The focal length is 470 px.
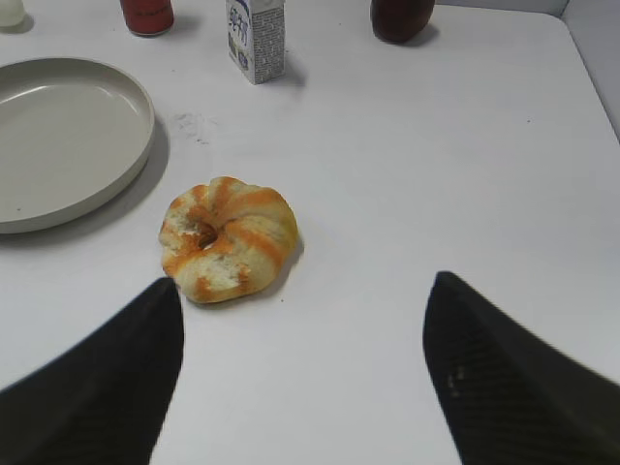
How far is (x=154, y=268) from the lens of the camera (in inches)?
14.35

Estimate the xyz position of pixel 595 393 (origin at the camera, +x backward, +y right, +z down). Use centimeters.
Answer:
(-7.0, 4.1, 2.6)

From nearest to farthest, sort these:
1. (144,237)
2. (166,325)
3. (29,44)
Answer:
(166,325) < (144,237) < (29,44)

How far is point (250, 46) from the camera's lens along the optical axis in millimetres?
477

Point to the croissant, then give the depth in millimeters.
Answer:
[230, 239], 336 millimeters

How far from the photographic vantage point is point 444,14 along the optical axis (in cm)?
61.0

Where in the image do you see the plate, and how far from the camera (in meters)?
(127, 97), 0.471 meters

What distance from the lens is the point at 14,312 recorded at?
339mm

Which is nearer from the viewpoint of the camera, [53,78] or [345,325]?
[345,325]

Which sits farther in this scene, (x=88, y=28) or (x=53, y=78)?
(x=88, y=28)

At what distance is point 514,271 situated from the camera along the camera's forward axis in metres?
0.38

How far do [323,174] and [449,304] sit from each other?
333 millimetres

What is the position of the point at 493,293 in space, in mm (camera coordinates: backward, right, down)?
(-363, 138, 59)

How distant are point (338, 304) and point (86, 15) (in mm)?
478

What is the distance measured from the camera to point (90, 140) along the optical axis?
0.44m

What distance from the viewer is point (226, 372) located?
31.8 centimetres

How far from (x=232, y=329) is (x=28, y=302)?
148mm

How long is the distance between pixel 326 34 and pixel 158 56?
0.20 m

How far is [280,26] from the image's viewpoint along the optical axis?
1.568ft
